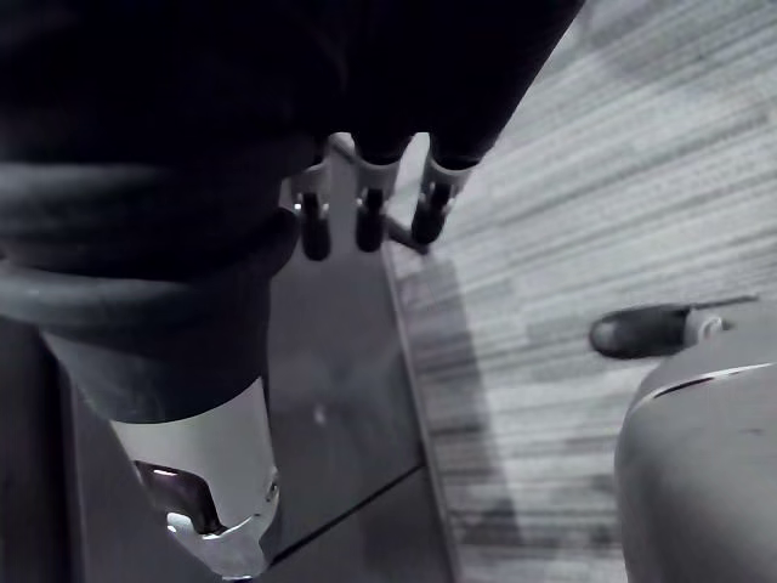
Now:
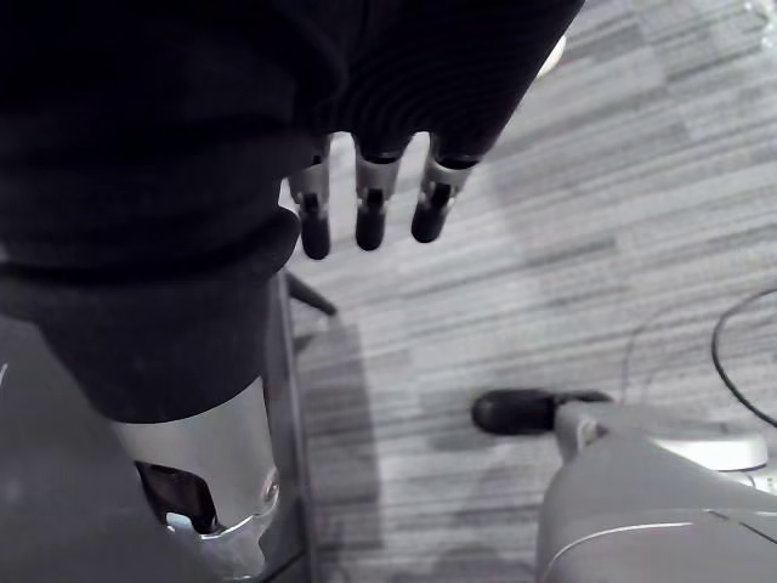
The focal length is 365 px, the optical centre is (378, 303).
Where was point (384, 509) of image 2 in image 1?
[493, 439]
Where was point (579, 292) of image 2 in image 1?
[723, 186]
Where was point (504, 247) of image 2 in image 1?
[620, 147]
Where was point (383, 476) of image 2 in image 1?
[490, 408]
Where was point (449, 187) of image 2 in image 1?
on the gripper
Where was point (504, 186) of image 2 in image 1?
[615, 74]
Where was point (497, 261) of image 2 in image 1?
[611, 165]
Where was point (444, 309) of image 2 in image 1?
[549, 229]
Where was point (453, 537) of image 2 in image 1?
[573, 465]
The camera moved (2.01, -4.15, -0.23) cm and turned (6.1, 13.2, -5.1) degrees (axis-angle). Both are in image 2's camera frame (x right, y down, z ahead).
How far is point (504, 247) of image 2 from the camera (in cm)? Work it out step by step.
Same point in image 1: (620, 147)
Lens distortion: small
Without the rotation = (620, 147) rotated by (-6.1, -13.2, 5.1) degrees = (517, 221)
Disparity in y = 221 - 247 = -26 px
Pixels from centre = 221 - 303 = -82 px
Depth = (focal length * move down - pixels from centre * move ahead) / disparity = (365 * (-4.15) - (-82) * (-0.23)) / (-26) = (-1514.75 - 18.86) / (-26) = -1533.61 / (-26) = 59.0 cm
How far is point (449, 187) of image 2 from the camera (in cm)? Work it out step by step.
Same point in image 1: it moves with the camera, so can't triangulate
Depth by eye ≈ 13.7 cm
